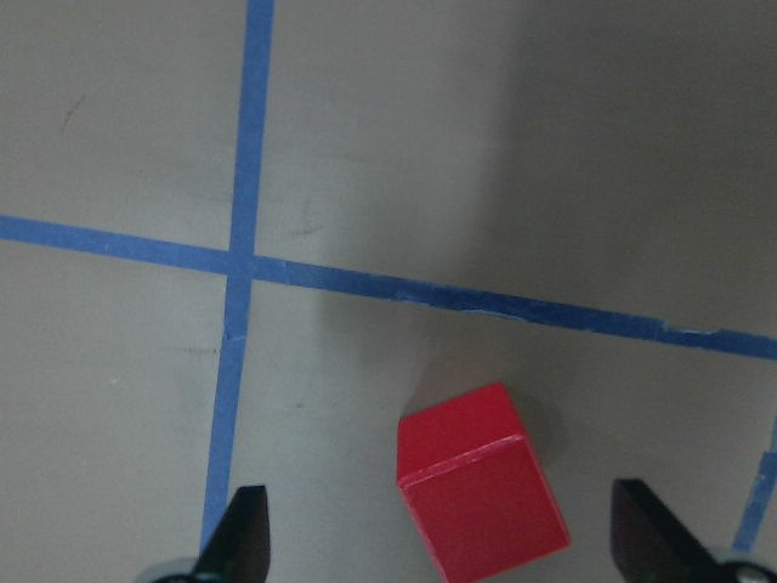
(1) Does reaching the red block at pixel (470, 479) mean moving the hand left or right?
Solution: The red block at pixel (470, 479)? right.
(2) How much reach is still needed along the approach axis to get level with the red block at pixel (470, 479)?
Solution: Roughly 1.6 centimetres ahead of the tips.
